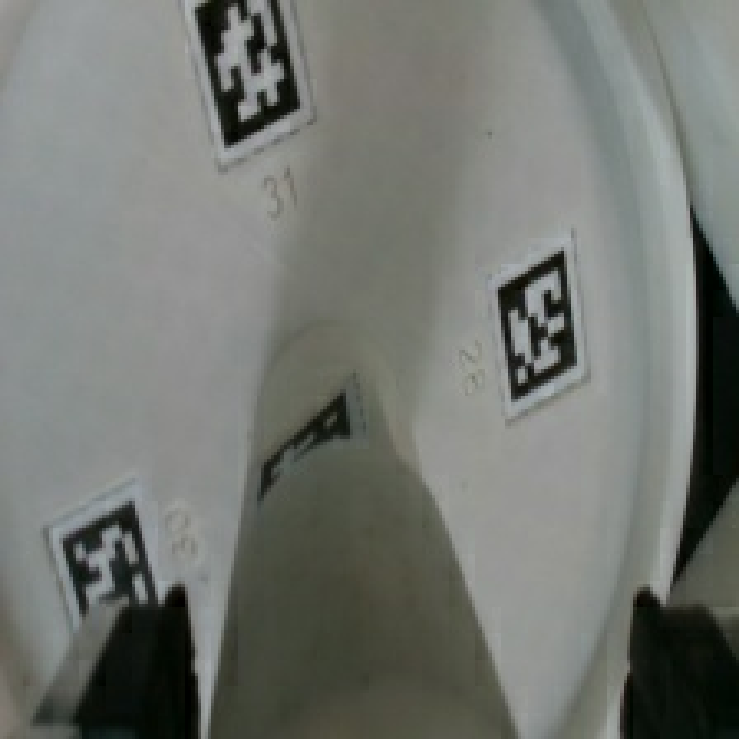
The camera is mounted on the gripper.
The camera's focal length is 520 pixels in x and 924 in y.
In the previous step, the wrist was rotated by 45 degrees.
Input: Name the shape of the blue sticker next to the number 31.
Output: The sticker next to the number 31 is black and white, not blue, and it is rectangular.
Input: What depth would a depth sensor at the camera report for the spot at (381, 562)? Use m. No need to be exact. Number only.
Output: 0.07
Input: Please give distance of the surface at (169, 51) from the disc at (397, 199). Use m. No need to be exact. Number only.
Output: 0.06
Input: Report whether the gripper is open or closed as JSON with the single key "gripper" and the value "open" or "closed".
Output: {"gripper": "open"}
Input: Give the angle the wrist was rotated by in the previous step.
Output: 45 degrees
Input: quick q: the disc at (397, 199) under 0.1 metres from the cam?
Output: no
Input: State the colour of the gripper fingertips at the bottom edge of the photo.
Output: Black
